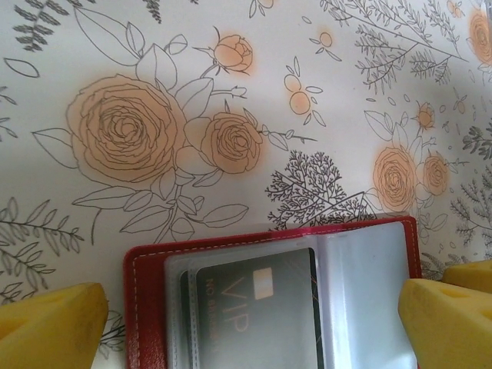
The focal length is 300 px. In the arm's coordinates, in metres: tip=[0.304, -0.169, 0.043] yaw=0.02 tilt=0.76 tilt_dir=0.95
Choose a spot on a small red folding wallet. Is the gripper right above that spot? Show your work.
Small red folding wallet: pixel (144, 307)
Going straight down, the gripper lands at: (231, 285)
Gap right in the image ≈ -0.029 m
Gap up in the image ≈ -0.004 m
Image right, in the arm's axes = (cos(yaw), sin(yaw)) = (cos(0.02), sin(0.02)) = (1.000, 0.020)
Image up, in the arm's axes = (-sin(yaw), cos(yaw)) = (-0.020, 1.000)
Move = gap right · image right + gap up · image up = -0.029 · (1.000, 0.020) + (-0.004) · (-0.020, 1.000) = (-0.029, -0.005) m
Goal = tip + move = (0.304, -0.169) + (-0.029, -0.005) = (0.275, -0.174) m
Distance to move = √((-0.029)² + (-0.005)²) = 0.029 m
Lined up (within 0.02 m)? 0.029 ≥ 0.02, so no
